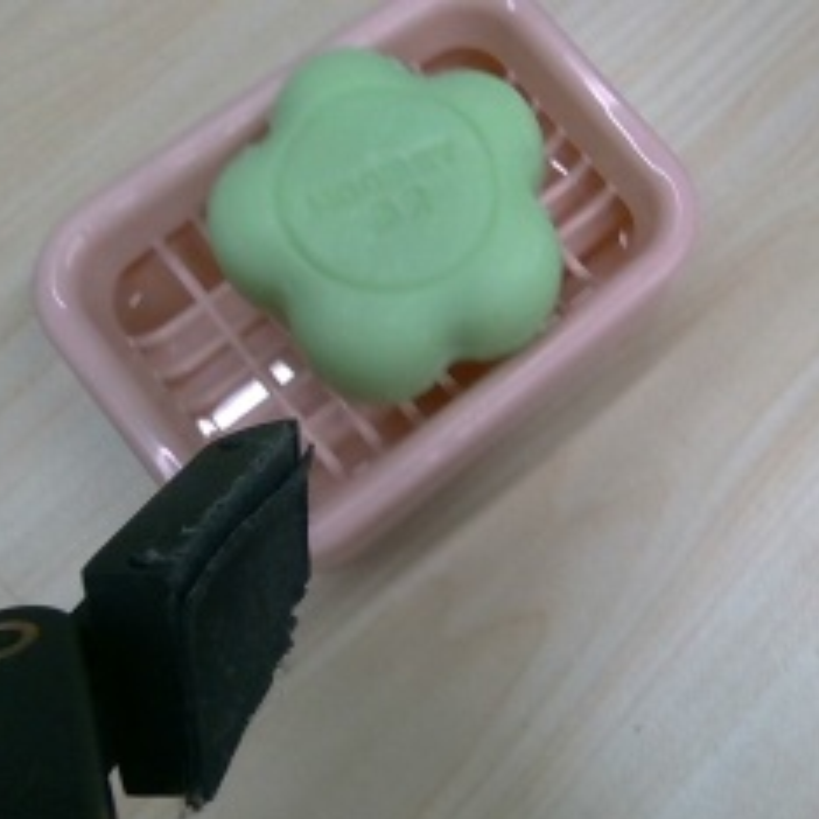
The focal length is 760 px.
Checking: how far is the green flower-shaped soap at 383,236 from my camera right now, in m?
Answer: 0.130 meters
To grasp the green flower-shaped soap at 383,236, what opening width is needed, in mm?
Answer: 64 millimeters
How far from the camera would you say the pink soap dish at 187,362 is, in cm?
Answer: 15.9 centimeters
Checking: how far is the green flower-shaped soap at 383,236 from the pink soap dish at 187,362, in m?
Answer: 0.058 meters
